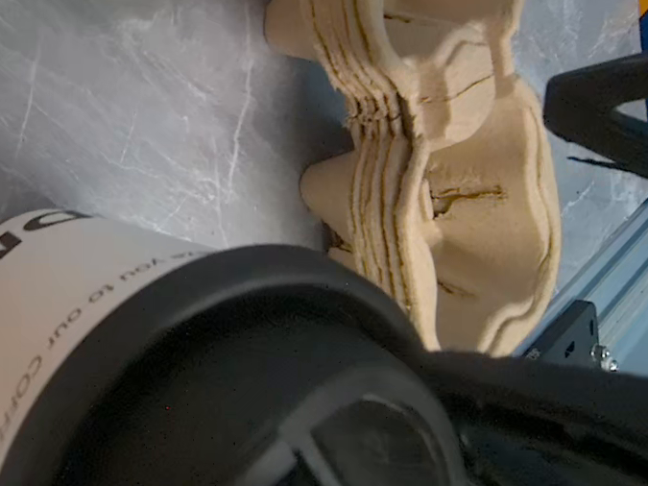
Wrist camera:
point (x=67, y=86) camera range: 197 millimeters
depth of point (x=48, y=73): 191 millimeters
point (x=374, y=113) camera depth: 248 millimeters
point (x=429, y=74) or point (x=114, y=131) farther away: Point (x=429, y=74)
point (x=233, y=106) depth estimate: 258 millimeters
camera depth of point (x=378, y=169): 247 millimeters
